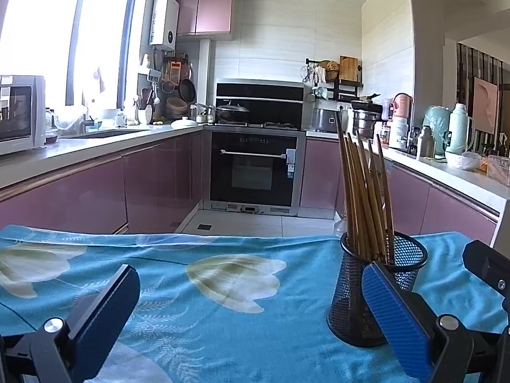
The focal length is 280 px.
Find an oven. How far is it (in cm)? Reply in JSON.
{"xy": [253, 167], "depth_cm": 248.7}
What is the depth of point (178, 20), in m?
2.430
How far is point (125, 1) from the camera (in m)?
1.897
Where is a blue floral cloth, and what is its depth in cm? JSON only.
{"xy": [226, 377], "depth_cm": 19.4}
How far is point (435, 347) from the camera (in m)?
0.058
